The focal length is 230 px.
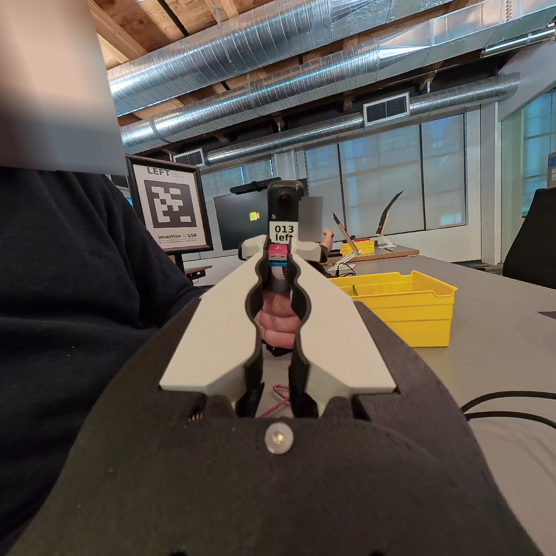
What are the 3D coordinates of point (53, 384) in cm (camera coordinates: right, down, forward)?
(-22.7, 10.7, 23.5)

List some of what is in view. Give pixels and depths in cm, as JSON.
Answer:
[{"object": "yellow plastic open-topped bin", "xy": [406, 303], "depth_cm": 38.6}]

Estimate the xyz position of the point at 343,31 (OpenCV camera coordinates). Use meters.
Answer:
(0.641, -2.407, 2.280)

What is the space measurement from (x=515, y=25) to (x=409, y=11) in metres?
1.315

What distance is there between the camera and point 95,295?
30.7 cm

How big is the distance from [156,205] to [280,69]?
11.959 feet

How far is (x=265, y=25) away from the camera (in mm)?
2180

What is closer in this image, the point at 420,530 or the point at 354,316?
the point at 420,530

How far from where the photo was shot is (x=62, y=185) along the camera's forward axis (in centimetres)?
31.7

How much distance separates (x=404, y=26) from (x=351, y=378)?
4245 mm

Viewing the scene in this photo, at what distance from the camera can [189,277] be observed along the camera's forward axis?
3.043 metres

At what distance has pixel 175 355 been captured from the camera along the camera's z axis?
0.235 ft

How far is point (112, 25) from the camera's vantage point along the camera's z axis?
249.7 cm

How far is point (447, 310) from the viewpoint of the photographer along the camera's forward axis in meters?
0.375

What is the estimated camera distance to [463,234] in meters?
4.544

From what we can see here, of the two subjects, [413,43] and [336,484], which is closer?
[336,484]

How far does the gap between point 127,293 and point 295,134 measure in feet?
15.840

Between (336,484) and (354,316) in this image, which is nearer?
(336,484)
